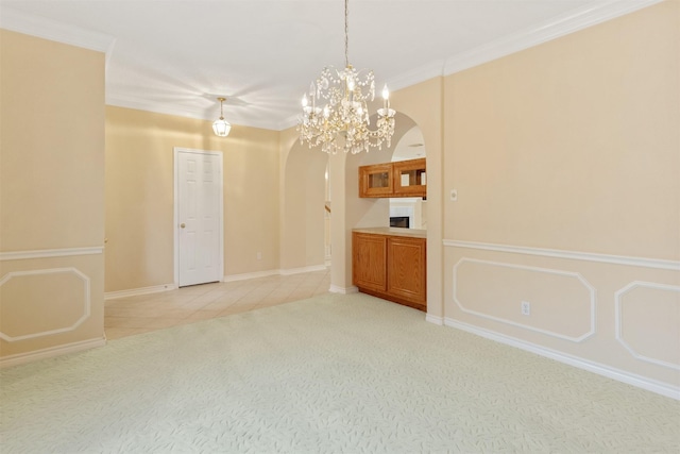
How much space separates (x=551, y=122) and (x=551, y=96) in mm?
219

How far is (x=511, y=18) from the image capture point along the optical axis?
271 centimetres

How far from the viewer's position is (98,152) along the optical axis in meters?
3.08

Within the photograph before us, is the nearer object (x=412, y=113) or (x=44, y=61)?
(x=44, y=61)

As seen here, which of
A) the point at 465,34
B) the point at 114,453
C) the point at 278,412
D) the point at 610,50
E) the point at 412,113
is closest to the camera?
the point at 114,453

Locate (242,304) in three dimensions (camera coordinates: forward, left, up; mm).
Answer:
(4438, 1274, -1017)

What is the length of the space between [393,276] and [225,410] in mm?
2693

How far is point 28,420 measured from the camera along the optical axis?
6.55 ft

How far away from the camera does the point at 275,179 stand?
6.33 metres

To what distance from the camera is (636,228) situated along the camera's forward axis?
2398mm

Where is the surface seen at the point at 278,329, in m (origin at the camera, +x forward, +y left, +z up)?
(3.53, 0.64, -1.06)

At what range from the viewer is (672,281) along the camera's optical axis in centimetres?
225

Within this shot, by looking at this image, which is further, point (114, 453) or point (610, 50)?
point (610, 50)

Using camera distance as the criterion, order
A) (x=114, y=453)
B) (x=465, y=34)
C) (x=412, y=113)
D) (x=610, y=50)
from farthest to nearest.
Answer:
(x=412, y=113), (x=465, y=34), (x=610, y=50), (x=114, y=453)

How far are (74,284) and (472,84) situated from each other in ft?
13.6

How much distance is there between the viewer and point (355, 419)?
2.01 m

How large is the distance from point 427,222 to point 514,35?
1905 mm

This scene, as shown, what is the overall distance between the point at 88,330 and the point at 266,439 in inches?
88.3

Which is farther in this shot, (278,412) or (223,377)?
(223,377)

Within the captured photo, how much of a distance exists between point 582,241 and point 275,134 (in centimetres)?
509

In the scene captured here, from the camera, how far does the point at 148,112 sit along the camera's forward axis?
16.1 feet

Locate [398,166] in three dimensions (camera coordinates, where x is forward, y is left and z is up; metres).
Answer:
(4.38, -0.76, 0.78)

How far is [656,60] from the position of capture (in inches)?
90.4
